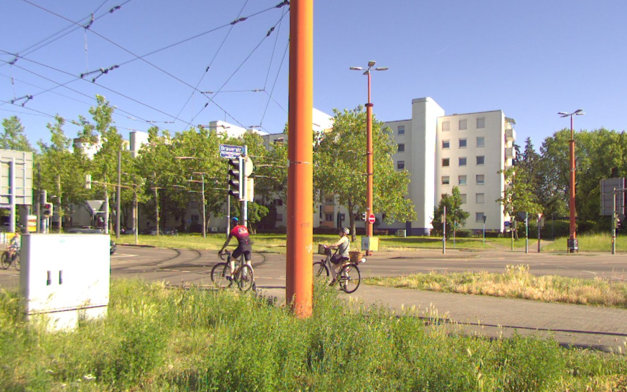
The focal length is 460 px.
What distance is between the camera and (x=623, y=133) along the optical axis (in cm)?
7506

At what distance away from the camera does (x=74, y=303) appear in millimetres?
6970

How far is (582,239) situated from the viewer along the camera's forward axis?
51762mm

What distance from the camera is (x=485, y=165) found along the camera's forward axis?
230ft

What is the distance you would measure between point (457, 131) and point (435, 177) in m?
7.47

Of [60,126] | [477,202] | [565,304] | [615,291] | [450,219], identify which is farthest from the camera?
[477,202]

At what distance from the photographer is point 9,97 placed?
14868 mm

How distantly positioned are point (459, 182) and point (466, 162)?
3057 millimetres

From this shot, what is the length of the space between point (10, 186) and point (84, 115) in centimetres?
1774

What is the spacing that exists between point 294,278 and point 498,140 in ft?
225

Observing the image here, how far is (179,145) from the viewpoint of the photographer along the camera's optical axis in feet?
208

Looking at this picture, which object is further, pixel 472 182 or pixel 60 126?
pixel 472 182

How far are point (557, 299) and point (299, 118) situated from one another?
23.3ft

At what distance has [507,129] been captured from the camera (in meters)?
71.8

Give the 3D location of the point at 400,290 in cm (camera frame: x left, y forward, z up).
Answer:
(-218, 1138, -227)

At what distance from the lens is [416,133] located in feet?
234

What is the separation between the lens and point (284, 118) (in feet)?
25.3

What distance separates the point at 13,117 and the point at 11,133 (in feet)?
7.67

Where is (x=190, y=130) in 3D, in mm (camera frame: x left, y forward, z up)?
(16689, 63786, 8423)

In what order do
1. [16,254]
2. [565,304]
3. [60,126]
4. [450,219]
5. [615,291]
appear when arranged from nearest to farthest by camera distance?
[16,254]
[565,304]
[615,291]
[60,126]
[450,219]

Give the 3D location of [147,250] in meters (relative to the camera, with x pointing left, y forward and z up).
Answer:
(11.16, 31.37, -3.58)

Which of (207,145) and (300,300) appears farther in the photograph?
(207,145)
